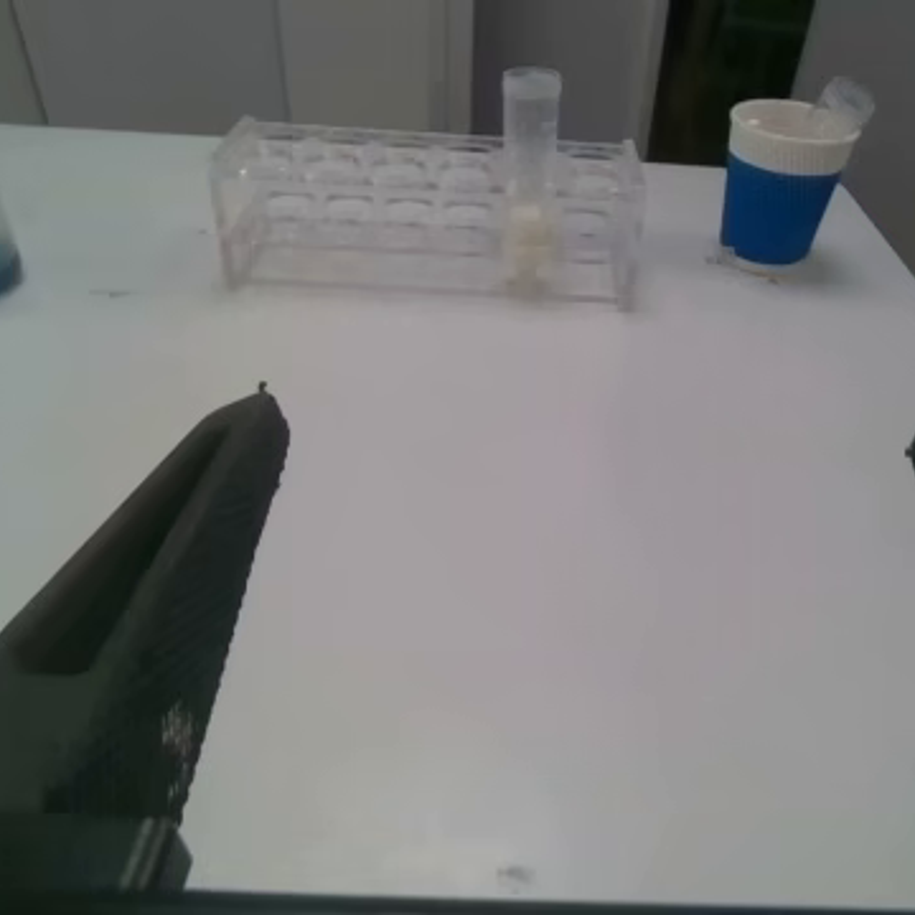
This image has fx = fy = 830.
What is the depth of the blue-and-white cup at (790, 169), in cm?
52.4
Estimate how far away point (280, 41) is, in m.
1.281
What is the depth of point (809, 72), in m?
1.454
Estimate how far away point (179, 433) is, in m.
0.378
